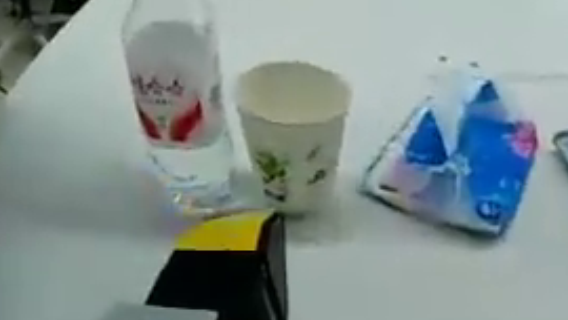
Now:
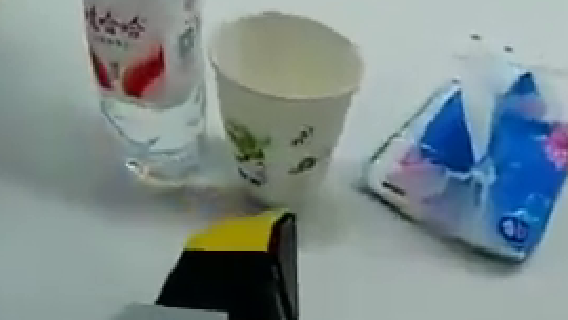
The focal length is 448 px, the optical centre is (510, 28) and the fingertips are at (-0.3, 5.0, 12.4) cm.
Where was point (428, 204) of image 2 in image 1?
[416, 198]
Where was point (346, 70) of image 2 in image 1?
[336, 97]
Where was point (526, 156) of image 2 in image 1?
[494, 150]
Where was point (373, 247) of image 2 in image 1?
[375, 238]
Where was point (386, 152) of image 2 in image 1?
[380, 161]
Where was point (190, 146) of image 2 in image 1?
[223, 178]
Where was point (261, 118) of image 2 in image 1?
[281, 143]
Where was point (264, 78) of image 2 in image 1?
[276, 111]
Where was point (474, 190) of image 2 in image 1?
[451, 180]
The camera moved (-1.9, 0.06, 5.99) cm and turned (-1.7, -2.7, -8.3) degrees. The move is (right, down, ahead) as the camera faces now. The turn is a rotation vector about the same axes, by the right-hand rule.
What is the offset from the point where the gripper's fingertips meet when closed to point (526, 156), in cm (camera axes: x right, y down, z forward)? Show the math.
Same point in image 1: (494, 150)
Lens distortion: small
Without the rotation = (494, 150) rotated by (1.7, 2.7, 8.3) degrees = (499, 134)
Disparity in x = 499 - 526 = -27 px
Pixels from centre = 499 - 510 = -11 px
Depth = (focal length * move right - pixels from centre * move ahead) / disparity = (448 * (-1.9) - (-11) * 5.99) / (-27) = (-851.2 - (-65.89)) / (-27) = -785.31 / (-27) = 29.1 cm
Right of the camera ≈ 1.1 cm
Down from the camera ≈ 8.6 cm
Offset = (right, down, depth) - fingertips = (1.1, 8.6, 29.1) - (-0.3, 5.0, 12.4) = (1.4, 3.6, 16.7) cm
Would closing now pinch that exact spot? no
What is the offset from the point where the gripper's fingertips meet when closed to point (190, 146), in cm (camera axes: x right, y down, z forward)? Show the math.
Same point in image 1: (223, 178)
Lens distortion: significant, but it mostly cancels in the depth
Without the rotation = (223, 178) rotated by (1.7, 2.7, 8.3) degrees = (237, 120)
Disparity in x = 237 - 190 = 47 px
Pixels from centre = 237 - 510 = -273 px
Depth = (focal length * move right - pixels from centre * move ahead) / disparity = (448 * (-1.9) - (-273) * 5.99) / 47 = (-851.2 - (-1635.27)) / 47 = 784.07 / 47 = 16.7 cm
Right of the camera ≈ -15.2 cm
Down from the camera ≈ 5.6 cm
Offset = (right, down, depth) - fingertips = (-15.2, 5.6, 16.7) - (-0.3, 5.0, 12.4) = (-14.9, 0.6, 4.3) cm
Would closing now pinch that exact spot? no
